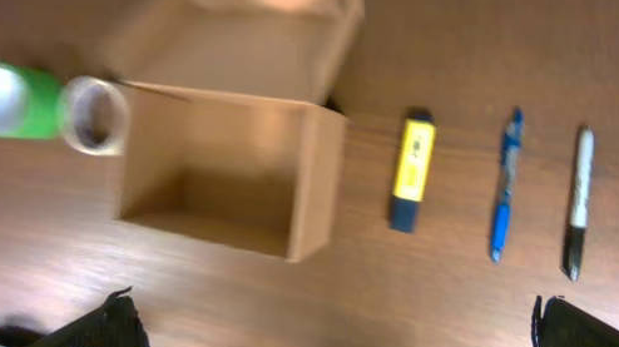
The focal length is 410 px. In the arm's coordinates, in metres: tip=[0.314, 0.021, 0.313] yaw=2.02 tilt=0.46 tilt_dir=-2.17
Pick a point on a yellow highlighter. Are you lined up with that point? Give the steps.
Yellow highlighter: at (417, 134)
Going straight down, the gripper lands at: (419, 195)
Offset right in the image ≈ -0.003 m
Offset up in the image ≈ 0.059 m
Image right, in the arm's axes = (cos(yaw), sin(yaw)) = (cos(2.02), sin(2.02)) = (-0.434, 0.901)
Image up, in the arm's axes = (-sin(yaw), cos(yaw)) = (-0.901, -0.434)
Move = offset right × image right + offset up × image up = -0.003 × (-0.434, 0.901) + 0.059 × (-0.901, -0.434) = (-0.052, -0.028) m
Goal = tip + move = (0.314, 0.021) + (-0.052, -0.028) = (0.262, -0.007) m
Length of the move = √((-0.052)² + (-0.028)²) = 0.059 m
Lined up (within 0.02 m)? 0.059 ≥ 0.02, so no
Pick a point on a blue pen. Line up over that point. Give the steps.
Blue pen: at (513, 137)
Going straight down, the gripper lands at: (419, 195)
Offset right in the image ≈ 0.085 m
Offset up in the image ≈ 0.056 m
Image right, in the arm's axes = (cos(yaw), sin(yaw)) = (cos(2.02), sin(2.02)) = (-0.434, 0.901)
Image up, in the arm's axes = (-sin(yaw), cos(yaw)) = (-0.901, -0.434)
Move = offset right × image right + offset up × image up = 0.085 × (-0.434, 0.901) + 0.056 × (-0.901, -0.434) = (-0.087, 0.052) m
Goal = tip + move = (0.314, 0.021) + (-0.087, 0.052) = (0.227, 0.073) m
Length of the move = √((-0.087)² + 0.052²) = 0.101 m
Lined up already (within 0.02 m)? 0.101 ≥ 0.02, so no
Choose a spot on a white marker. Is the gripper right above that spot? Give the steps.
White marker: at (574, 237)
Going straight down, the gripper lands at: (419, 195)
Offset right in the image ≈ 0.138 m
Offset up in the image ≈ -0.036 m
Image right, in the arm's axes = (cos(yaw), sin(yaw)) = (cos(2.02), sin(2.02)) = (-0.434, 0.901)
Image up, in the arm's axes = (-sin(yaw), cos(yaw)) = (-0.901, -0.434)
Move = offset right × image right + offset up × image up = 0.138 × (-0.434, 0.901) + (-0.036) × (-0.901, -0.434) = (-0.027, 0.140) m
Goal = tip + move = (0.314, 0.021) + (-0.027, 0.140) = (0.287, 0.161) m
Length of the move = √((-0.027)² + 0.140²) = 0.143 m
Lined up (within 0.02 m)? 0.143 ≥ 0.02, so no
